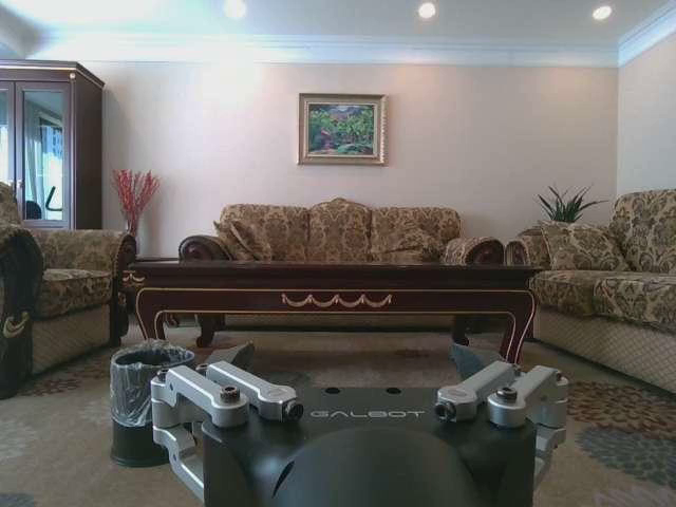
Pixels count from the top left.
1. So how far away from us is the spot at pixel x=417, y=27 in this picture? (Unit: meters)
~3.60 m
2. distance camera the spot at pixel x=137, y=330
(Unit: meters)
~2.77 m
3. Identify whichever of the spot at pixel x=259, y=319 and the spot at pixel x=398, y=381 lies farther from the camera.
The spot at pixel x=259, y=319
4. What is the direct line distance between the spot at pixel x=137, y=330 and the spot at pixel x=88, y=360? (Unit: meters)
~0.70 m
